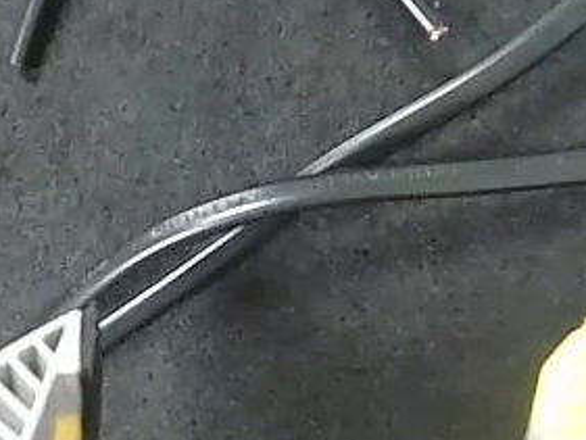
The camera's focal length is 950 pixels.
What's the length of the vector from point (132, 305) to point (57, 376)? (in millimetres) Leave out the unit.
38

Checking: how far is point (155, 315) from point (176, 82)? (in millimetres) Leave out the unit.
36

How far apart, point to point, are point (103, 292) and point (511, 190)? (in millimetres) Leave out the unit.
61

